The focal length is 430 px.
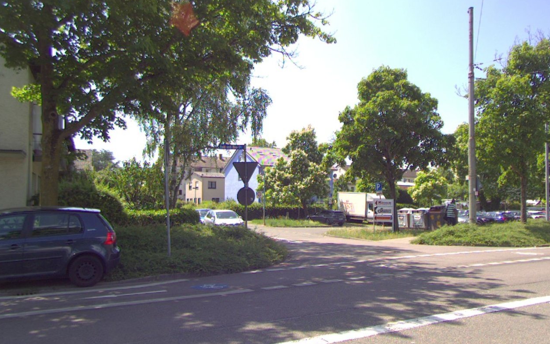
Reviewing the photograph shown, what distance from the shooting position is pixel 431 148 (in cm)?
2826

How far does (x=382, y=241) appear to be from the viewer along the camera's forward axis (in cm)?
1812

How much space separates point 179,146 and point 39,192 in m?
6.45

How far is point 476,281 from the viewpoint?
7.98m

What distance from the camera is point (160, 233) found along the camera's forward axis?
11.7m

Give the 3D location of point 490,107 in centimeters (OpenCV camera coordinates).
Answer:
(1034, -295, 2083)

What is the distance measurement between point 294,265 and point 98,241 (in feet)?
15.4

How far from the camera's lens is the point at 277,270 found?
9.76 metres

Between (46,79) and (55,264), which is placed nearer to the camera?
(55,264)

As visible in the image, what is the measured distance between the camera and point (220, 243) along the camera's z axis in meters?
11.5

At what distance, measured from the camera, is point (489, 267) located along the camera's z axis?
9.81m

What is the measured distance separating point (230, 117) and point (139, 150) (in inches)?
243

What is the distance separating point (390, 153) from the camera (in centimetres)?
3024

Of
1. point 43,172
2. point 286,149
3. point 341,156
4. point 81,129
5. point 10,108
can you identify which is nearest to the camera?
point 43,172

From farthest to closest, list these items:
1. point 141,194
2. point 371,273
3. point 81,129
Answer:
point 141,194, point 81,129, point 371,273

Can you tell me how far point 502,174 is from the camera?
3223cm

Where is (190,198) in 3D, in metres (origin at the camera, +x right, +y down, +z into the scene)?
(-15.65, 4.75, 78.86)

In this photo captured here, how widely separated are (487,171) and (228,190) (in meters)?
37.0

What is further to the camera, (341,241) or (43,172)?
(341,241)

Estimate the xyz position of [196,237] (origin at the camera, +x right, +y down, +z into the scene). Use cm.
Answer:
(-212, 171, 1148)

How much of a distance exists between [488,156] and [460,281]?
16899mm

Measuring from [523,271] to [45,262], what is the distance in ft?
32.6

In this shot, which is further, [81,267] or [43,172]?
[43,172]
